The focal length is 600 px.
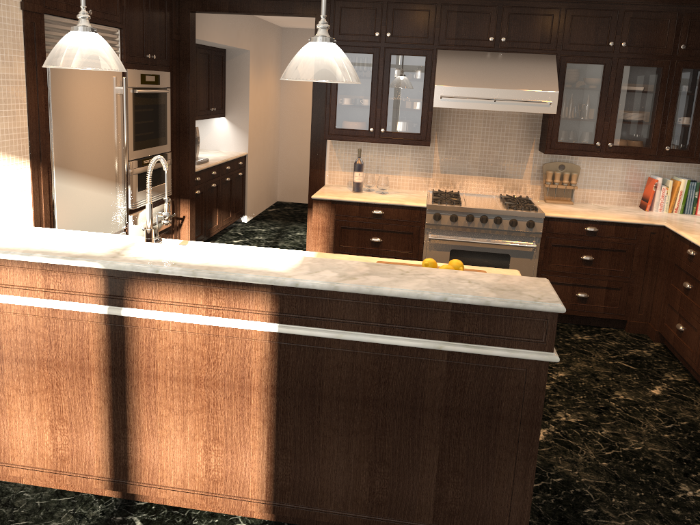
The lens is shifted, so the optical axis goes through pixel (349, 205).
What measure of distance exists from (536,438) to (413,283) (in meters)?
0.72

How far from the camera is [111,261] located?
7.59 feet

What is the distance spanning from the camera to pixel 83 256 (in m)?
2.35

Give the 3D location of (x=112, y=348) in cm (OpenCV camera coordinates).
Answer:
(-94, 57, 240)

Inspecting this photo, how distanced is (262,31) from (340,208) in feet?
12.7

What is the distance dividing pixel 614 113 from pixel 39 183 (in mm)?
4194

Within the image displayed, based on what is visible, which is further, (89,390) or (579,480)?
(579,480)

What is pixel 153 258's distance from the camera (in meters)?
2.38

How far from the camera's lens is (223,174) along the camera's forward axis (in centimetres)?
689

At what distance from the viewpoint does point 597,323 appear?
4878mm

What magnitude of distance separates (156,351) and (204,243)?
40.3 inches

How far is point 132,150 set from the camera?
4.77 meters

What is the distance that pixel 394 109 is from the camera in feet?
16.5

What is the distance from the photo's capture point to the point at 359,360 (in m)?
2.26

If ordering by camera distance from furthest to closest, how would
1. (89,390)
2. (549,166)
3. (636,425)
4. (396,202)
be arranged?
(549,166) → (396,202) → (636,425) → (89,390)

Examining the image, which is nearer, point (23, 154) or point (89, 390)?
point (89, 390)

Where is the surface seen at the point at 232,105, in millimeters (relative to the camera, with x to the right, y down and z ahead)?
(-1469, -1251, 7563)

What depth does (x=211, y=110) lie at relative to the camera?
280 inches

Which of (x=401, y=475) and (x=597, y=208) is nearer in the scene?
(x=401, y=475)

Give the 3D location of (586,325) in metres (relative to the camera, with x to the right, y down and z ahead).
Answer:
(1.92, 0.97, 4.89)

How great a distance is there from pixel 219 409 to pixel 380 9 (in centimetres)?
356

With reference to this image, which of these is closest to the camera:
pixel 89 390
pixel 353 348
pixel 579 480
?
pixel 353 348

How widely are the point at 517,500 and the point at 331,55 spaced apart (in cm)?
181
